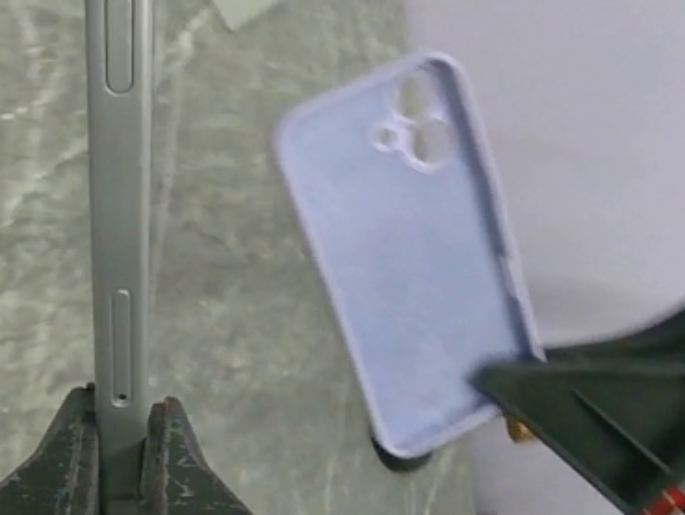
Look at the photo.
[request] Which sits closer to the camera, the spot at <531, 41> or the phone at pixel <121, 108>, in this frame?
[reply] the phone at pixel <121, 108>
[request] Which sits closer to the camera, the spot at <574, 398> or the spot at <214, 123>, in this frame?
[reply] the spot at <574, 398>
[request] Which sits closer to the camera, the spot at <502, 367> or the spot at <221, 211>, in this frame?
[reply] the spot at <502, 367>
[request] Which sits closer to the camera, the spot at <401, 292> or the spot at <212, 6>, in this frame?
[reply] the spot at <401, 292>
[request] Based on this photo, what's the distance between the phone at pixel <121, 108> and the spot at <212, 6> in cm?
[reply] 52.1cm
